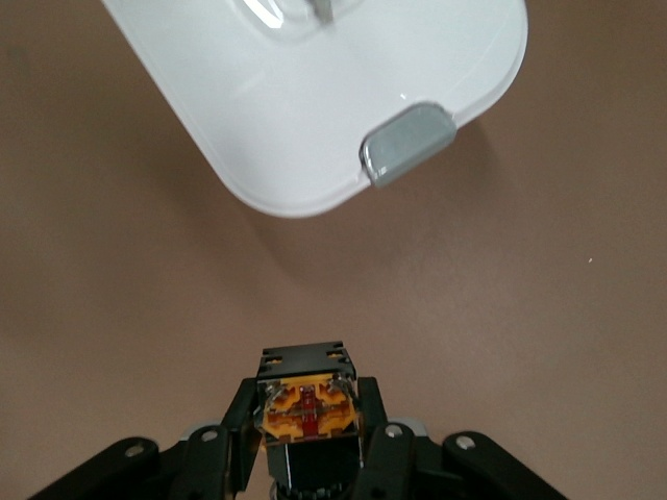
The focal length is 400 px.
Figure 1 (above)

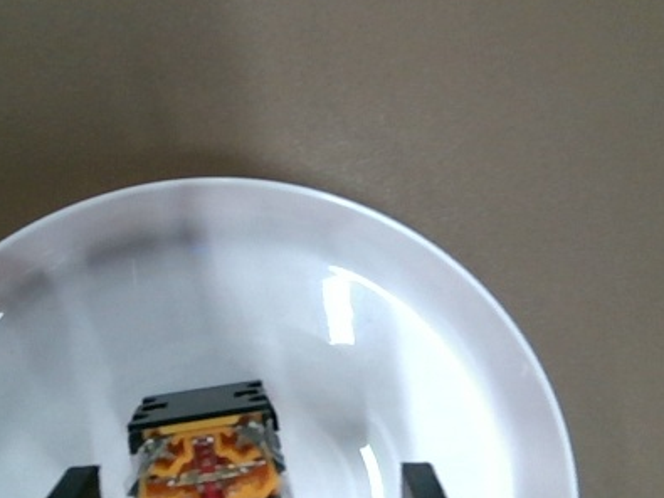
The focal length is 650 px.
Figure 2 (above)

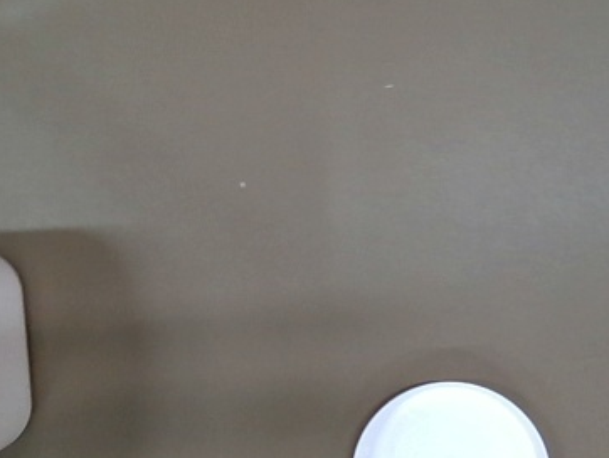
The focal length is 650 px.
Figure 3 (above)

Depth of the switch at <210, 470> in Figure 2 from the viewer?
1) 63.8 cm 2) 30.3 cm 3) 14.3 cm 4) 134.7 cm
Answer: 3) 14.3 cm
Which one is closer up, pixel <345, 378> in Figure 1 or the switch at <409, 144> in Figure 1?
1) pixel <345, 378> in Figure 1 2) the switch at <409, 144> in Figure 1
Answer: 1) pixel <345, 378> in Figure 1
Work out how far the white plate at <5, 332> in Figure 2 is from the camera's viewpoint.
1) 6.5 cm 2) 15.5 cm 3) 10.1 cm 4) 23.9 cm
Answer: 2) 15.5 cm
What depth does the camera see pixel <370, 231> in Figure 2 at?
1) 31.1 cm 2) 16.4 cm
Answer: 2) 16.4 cm
